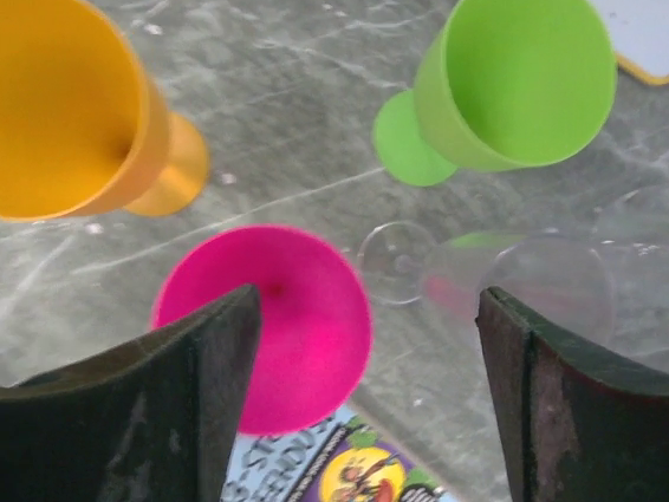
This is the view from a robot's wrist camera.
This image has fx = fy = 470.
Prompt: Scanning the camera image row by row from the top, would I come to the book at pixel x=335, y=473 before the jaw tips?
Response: no

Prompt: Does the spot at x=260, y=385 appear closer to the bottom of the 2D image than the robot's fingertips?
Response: yes

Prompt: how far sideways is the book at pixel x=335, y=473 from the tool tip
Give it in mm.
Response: left 34

